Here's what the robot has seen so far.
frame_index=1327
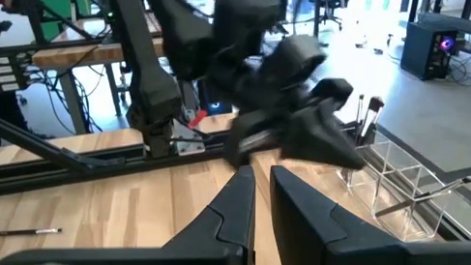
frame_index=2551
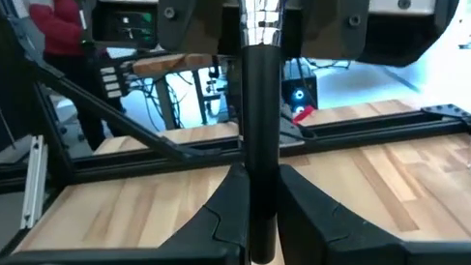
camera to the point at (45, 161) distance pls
~54 centimeters
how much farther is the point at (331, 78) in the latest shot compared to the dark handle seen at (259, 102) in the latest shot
~313 centimeters
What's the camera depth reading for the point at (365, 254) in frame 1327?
~5 centimeters
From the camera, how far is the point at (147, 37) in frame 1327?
~50 centimeters
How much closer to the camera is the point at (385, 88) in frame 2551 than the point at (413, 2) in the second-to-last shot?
60 centimeters
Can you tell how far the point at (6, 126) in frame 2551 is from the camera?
~298 centimeters
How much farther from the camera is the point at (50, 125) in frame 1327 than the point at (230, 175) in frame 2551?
232 centimeters
